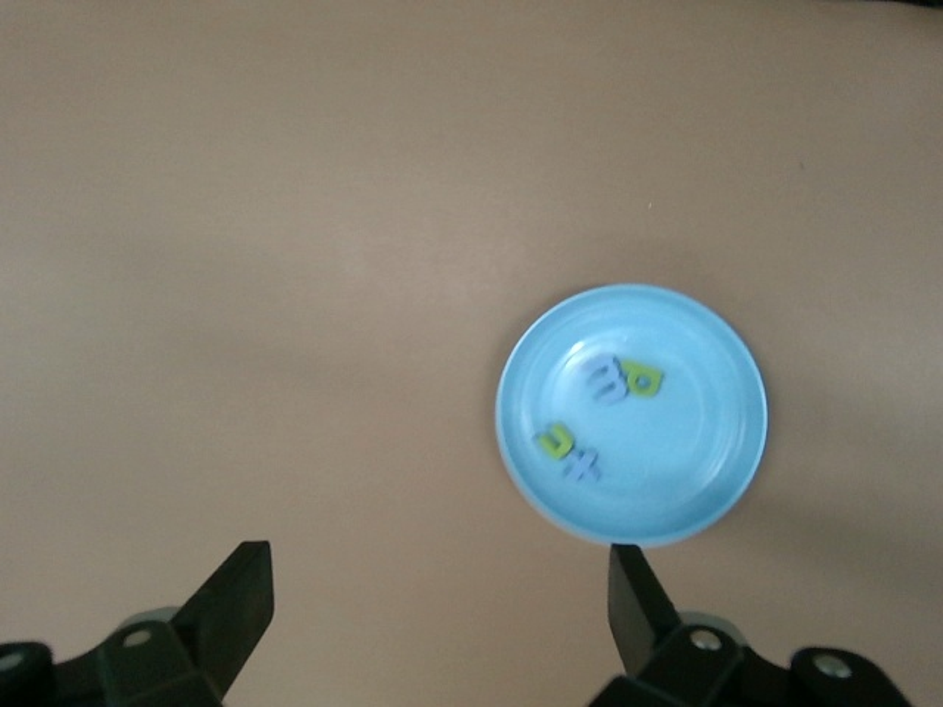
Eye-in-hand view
how far ahead along the gripper direction is the blue plate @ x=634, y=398
Roughly is fine.
Approx. 28 cm.

Figure out whether the blue plate lies left or right of the hand.
Right for the blue plate.

